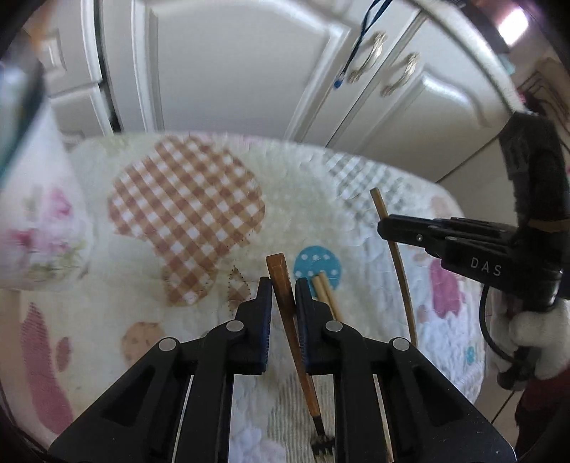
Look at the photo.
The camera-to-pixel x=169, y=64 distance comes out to 22.4 centimeters.
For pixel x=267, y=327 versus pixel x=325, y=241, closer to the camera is pixel x=267, y=327.
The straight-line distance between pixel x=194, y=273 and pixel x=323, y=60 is 33.1 centimeters.
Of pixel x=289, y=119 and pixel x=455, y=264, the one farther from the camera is pixel x=289, y=119.
